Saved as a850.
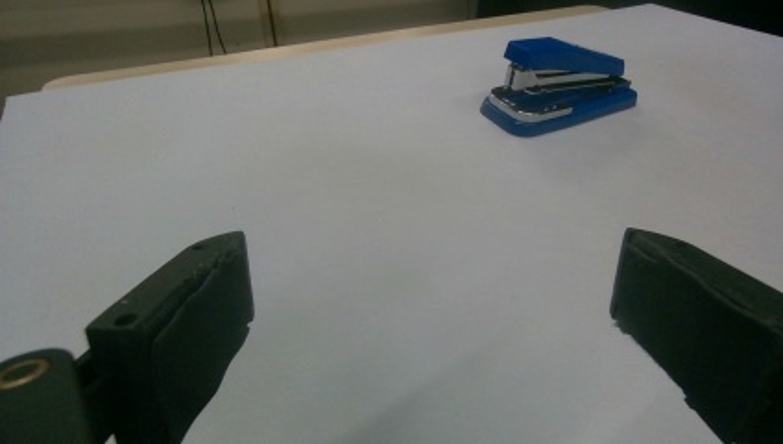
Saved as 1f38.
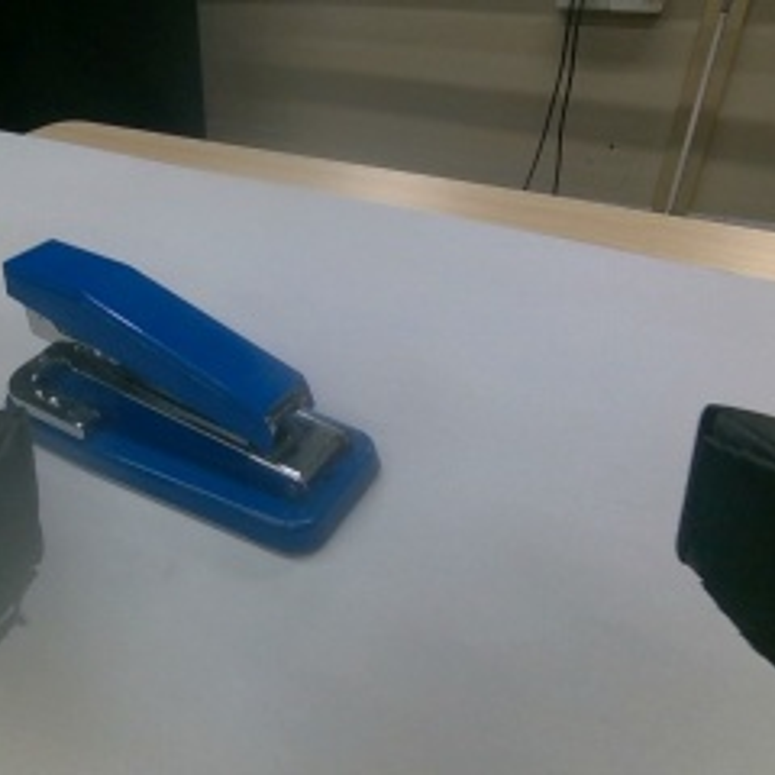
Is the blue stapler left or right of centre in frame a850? right
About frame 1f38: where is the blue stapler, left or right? left
